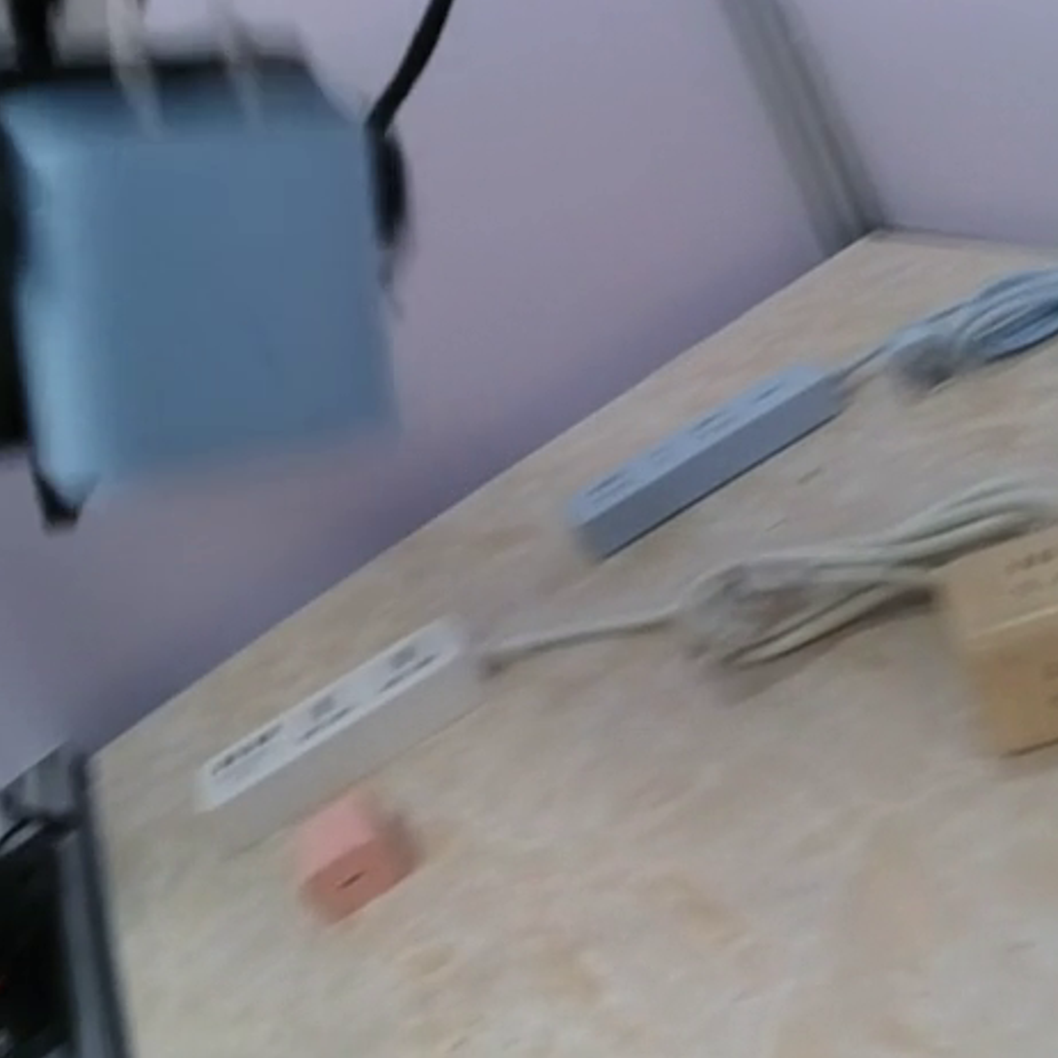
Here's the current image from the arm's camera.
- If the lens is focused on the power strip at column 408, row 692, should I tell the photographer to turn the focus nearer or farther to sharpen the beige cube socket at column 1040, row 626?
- Nearer.
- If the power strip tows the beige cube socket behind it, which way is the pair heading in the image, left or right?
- Left.
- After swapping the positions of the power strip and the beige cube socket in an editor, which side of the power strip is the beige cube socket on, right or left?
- Left.
